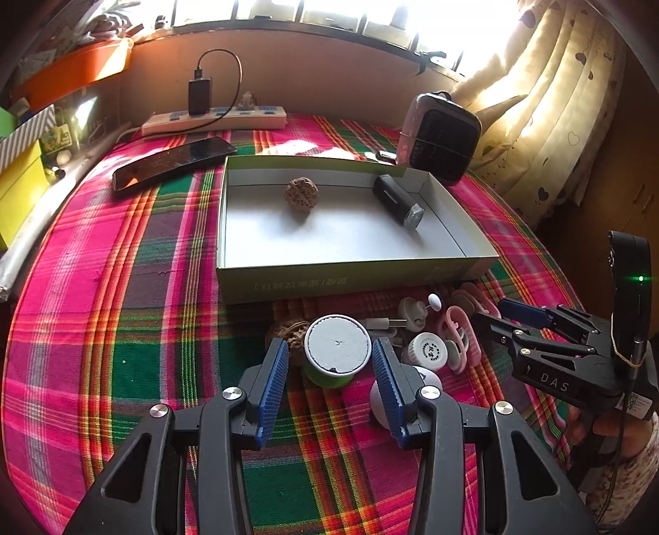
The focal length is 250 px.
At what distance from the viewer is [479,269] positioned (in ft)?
0.692

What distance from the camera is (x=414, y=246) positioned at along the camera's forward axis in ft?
0.776

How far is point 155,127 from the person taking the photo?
287 mm

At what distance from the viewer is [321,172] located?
0.825 feet

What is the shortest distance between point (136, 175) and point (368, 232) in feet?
0.874

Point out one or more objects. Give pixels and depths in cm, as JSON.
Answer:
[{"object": "box", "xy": [354, 275], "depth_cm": 16.3}]

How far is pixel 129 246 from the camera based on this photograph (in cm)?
16.6

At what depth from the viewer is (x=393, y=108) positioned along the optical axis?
508 mm

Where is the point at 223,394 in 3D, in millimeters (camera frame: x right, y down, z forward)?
(-36, 39, 74)

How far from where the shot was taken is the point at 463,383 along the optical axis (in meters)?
0.155

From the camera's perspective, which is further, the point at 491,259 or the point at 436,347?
the point at 491,259

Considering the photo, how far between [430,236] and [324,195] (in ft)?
0.395

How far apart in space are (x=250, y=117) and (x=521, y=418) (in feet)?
1.518

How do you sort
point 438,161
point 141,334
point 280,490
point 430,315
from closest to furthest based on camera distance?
point 280,490 < point 141,334 < point 430,315 < point 438,161

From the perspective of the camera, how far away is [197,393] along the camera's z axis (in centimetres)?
11.8

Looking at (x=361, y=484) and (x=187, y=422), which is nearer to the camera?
(x=187, y=422)

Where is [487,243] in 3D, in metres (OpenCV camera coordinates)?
(0.157, -0.037, 0.216)

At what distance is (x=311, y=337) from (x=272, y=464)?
73 mm
